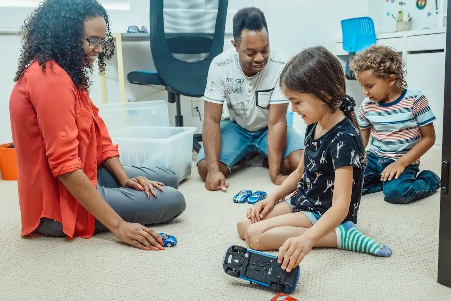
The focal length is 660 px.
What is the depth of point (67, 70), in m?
2.166
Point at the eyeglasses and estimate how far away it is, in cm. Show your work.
Position in the image: (98, 41)
Endpoints: (89, 43), (112, 38)
Span in the image = √((112 - 89)² + (43 - 38)²) = 24 px
Physical span ≈ 7.8 cm
Depth = focal length · physical span / span in the image = 660 · 7.8 / 24 = 214.5 cm
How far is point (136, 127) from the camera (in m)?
3.044
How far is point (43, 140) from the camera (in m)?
2.140
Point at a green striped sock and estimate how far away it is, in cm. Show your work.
Position in the image: (359, 241)
Endpoints: (335, 230), (390, 255)
Span in the image = √((390 - 335)² + (255 - 230)²) = 60 px
Physical span ≈ 19.0 cm
Depth = focal length · physical span / span in the image = 660 · 19.0 / 60 = 209.0 cm
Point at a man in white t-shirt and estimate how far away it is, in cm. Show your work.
Position in the image: (247, 107)
Endpoints: (226, 190), (250, 7)
Span in the image = √((250 - 226)² + (190 - 7)²) = 185 px
Physical span ≈ 80.1 cm
Depth = focal length · physical span / span in the image = 660 · 80.1 / 185 = 285.8 cm
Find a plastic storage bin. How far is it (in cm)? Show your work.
Position in the image: (156, 147)
Endpoints: (111, 139), (191, 153)
Span in the image = √((191 - 111)² + (153 - 139)²) = 81 px
Physical span ≈ 34.6 cm
Depth = focal length · physical span / span in the image = 660 · 34.6 / 81 = 281.9 cm
